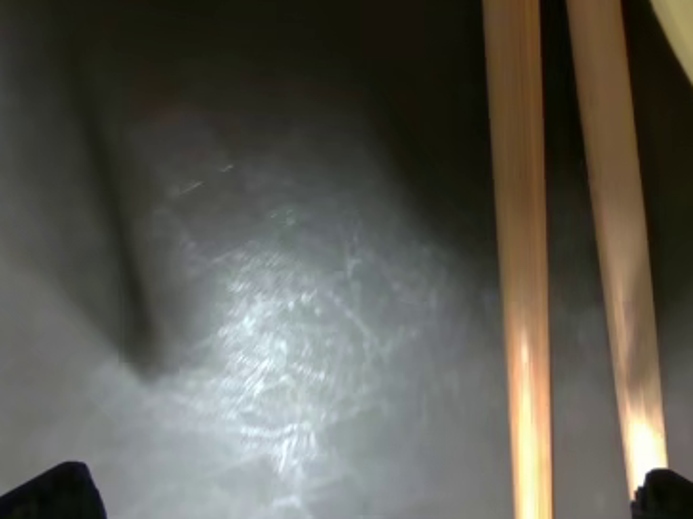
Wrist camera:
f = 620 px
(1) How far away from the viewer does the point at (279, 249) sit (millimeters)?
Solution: Somewhere near 105 millimeters.
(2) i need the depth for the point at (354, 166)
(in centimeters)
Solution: Maybe 9.9 centimeters.
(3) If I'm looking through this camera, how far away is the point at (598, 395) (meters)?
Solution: The camera is 0.115 meters from the point at (598, 395).
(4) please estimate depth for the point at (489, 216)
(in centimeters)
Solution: 10.2 centimeters, roughly.
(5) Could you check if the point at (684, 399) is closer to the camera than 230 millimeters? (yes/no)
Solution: Yes
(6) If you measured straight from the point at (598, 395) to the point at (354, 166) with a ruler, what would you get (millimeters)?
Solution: Roughly 64 millimeters.
